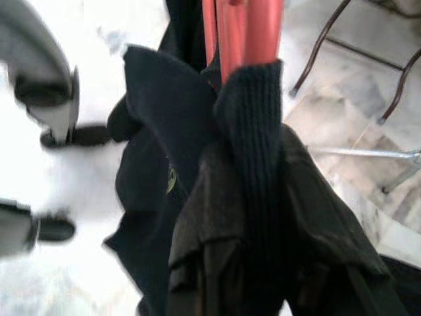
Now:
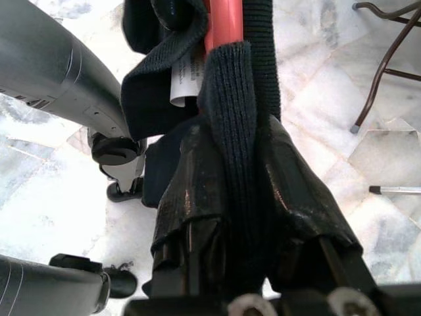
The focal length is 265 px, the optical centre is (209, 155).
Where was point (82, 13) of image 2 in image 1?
out of view
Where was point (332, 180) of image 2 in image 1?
hidden
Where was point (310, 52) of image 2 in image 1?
hidden
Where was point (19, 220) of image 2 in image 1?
out of view
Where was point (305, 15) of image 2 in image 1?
out of view
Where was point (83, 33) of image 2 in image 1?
out of view
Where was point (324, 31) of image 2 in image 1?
out of view
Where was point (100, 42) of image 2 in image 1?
out of view
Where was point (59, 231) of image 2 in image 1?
out of view
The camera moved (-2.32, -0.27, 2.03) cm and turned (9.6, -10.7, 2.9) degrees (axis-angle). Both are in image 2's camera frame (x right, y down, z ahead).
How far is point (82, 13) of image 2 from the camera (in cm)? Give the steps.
Match in image 1: out of view, so can't triangulate
Estimated depth ≈ 94.1 cm
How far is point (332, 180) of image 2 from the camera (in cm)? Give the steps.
Match in image 1: hidden, so can't triangulate
Estimated depth ≈ 85.0 cm
